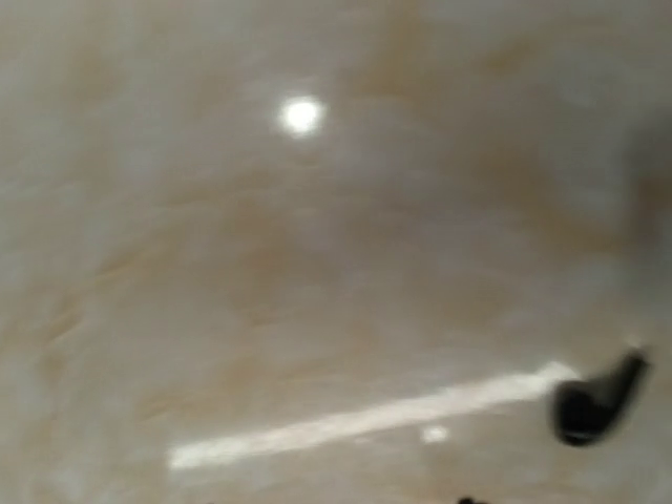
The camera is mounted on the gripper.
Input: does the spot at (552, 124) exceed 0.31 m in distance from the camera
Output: nope
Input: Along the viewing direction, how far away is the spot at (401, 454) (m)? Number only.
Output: 0.167
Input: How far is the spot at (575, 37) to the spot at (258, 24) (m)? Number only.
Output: 0.092
